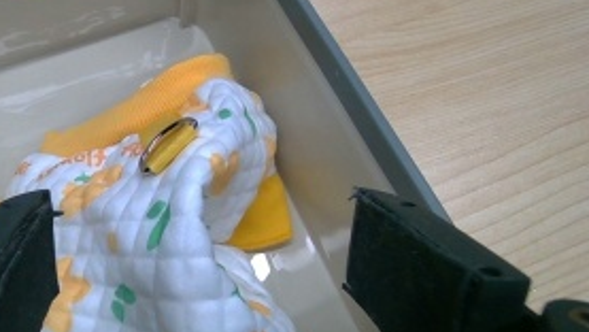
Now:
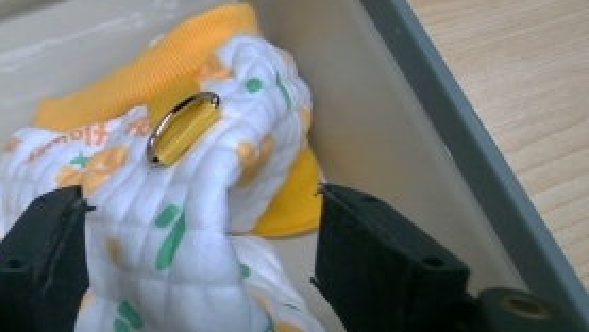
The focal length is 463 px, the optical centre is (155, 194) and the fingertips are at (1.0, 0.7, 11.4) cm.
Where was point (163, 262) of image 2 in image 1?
[152, 243]
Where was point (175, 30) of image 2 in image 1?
[162, 74]
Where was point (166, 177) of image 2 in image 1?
[155, 182]
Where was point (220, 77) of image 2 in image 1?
[198, 109]
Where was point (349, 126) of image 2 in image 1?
[308, 154]
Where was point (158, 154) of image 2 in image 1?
[149, 164]
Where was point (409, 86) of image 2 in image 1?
[348, 117]
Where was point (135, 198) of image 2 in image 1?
[130, 200]
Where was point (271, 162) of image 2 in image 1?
[240, 178]
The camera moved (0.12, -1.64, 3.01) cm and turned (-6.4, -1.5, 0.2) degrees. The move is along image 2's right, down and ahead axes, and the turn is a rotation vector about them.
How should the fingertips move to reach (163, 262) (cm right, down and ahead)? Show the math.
Same point in image 1: (152, 243)
Lens distortion: small
Corrected for the turn = (152, 243) rotated by (6.4, 1.5, -0.2) degrees = (164, 191)
Parallax in y = 191 − 262 = -71 px
Pixels from centre = 191 − 194 = -3 px
Depth = (focal length × move down − pixels from centre × move ahead) / parallax = (463 × (-1.64) − (-3) × 3.01) / (-71) = (-759.32 − (-9.03)) / (-71) = -750.29 / (-71) = 10.6 cm
Right of the camera = (x − centre x) × depth / focal length = (163 − 155) × 10.6 / 463 = 0.2 cm
Down from the camera = (y − centre y) × depth / focal length = (262 − 194) × 10.6 / 463 = 1.6 cm
From the fingertips = (right, down, depth) − fingertips = (0.2, 1.6, 10.6) − (1.0, 0.7, 11.4) = (-0.8, 0.9, -0.8) cm
Is that point where the fingertips would close? yes
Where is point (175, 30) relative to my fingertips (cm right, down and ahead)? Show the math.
Same point in image 1: (162, 74)
Lens distortion: small
Corrected for the turn = (162, 74) rotated by (6.4, 1.5, -0.2) degrees = (174, 17)
Parallax in y = 17 − 30 = -13 px
Pixels from centre = 17 − 194 = -177 px
Depth = (focal length × move down − pixels from centre × move ahead) / parallax = (463 × (-1.64) − (-177) × 3.01) / (-13) = (-759.32 − (-532.77)) / (-13) = -226.55 / (-13) = 17.4 cm
Right of the camera = (x − centre x) × depth / focal length = (175 − 155) × 17.4 / 463 = 0.8 cm
Down from the camera = (y − centre y) × depth / focal length = (30 − 194) × 17.4 / 463 = -6.2 cm
From the fingertips = (right, down, depth) − fingertips = (0.8, -6.2, 17.4) − (1.0, 0.7, 11.4) = (-0.2, -6.9, 6.0) cm
Is that point where the fingertips would close? no
